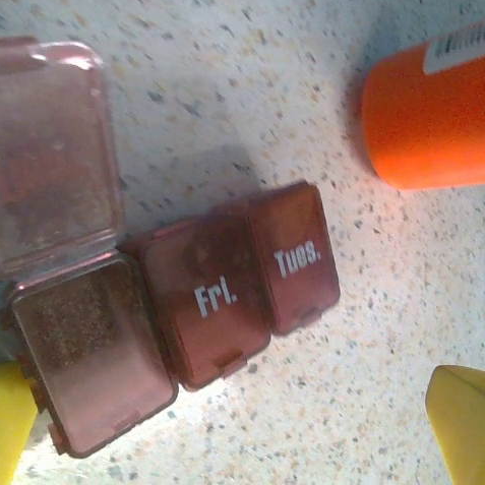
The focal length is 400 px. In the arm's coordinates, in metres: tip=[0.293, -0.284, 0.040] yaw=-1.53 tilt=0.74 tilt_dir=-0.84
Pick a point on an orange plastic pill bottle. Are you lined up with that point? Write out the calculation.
Orange plastic pill bottle: at (459, 119)
Going straight down, the gripper lands at: (219, 379)
Offset right in the picture ≈ 0.073 m
Offset up in the picture ≈ 0.070 m
Picture right, in the arm's axes = (cos(yaw), sin(yaw)) = (cos(-1.53), sin(-1.53)) = (0.041, -0.999)
Picture up, in the arm's axes = (-sin(yaw), cos(yaw)) = (0.999, 0.041)
Move = offset right × picture right + offset up × picture up = 0.073 × (0.041, -0.999) + 0.070 × (0.999, 0.041) = (0.073, -0.070) m
New position = tip + move = (0.293, -0.284) + (0.073, -0.070) = (0.366, -0.354) m
Length of the move = √(0.073² + (-0.070)²) = 0.101 m
Lined up (within 0.02 m)? 0.101 ≥ 0.02, so no
